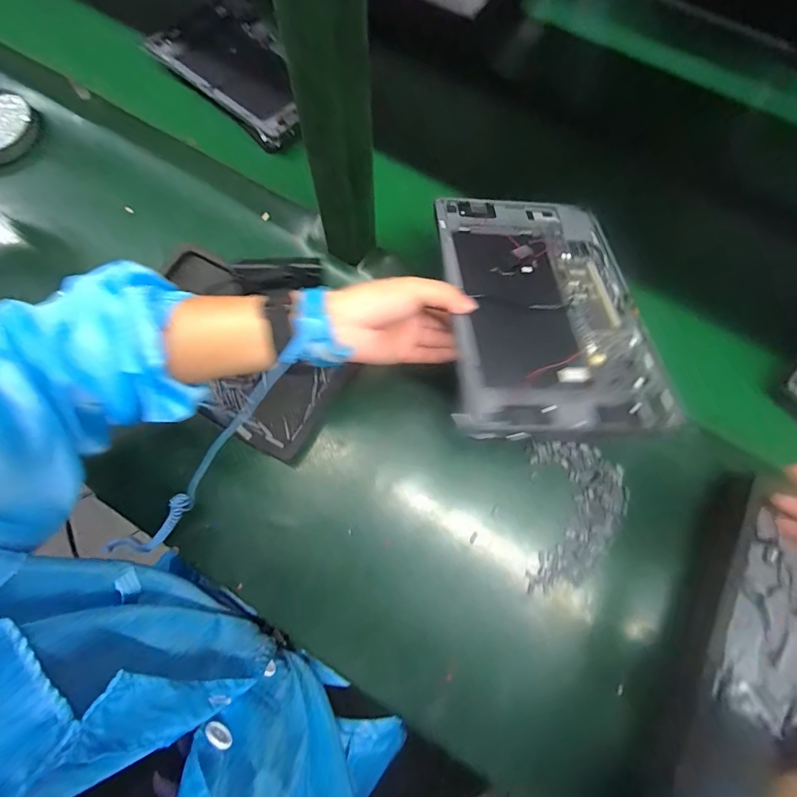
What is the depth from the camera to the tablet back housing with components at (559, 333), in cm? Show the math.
Edges: (453, 416), (683, 416)
Real size across the view ≈ 20.0 cm
Apparent size = 683 - 453 = 230 px
Focal length ≈ 410 px
Depth = focal length × real size / apparent size = 410 × 20.0 / 230 = 35.7 cm
